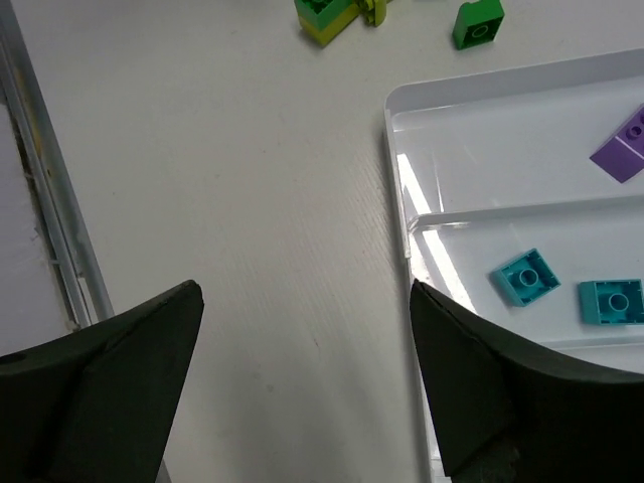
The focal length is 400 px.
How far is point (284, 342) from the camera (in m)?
0.326
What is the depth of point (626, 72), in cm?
31.4
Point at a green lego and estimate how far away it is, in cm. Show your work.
Location: (479, 19)
Edge pixels: (454, 28), (503, 16)
Apparent size = sqrt((503 - 454)**2 + (28 - 16)**2) = 50 px
True size ~ 3.9 cm
Distance = focal length * true size / apparent size = 400 * 3.9 / 50 = 31.2 cm
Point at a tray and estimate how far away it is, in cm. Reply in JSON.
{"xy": [497, 180], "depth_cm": 32.2}
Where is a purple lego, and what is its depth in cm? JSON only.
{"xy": [620, 156], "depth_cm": 30.0}
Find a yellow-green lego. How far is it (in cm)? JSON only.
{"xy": [325, 35], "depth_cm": 34.9}
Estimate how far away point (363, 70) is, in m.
0.354
